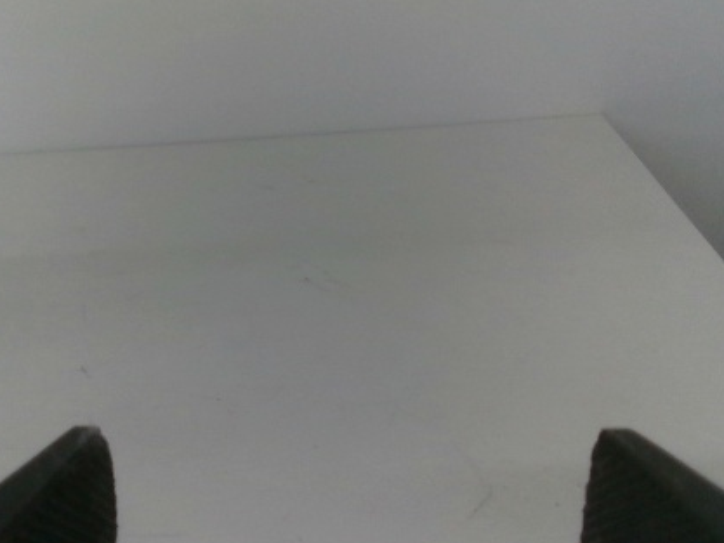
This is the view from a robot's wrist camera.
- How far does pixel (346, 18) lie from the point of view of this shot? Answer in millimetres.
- about 597 mm
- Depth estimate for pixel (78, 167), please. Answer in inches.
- about 23.7 in
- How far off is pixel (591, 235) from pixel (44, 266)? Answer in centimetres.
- about 33.4 cm
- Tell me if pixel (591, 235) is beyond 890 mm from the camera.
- no
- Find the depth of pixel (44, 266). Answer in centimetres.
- about 47.3 cm
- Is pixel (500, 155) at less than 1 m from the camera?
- yes
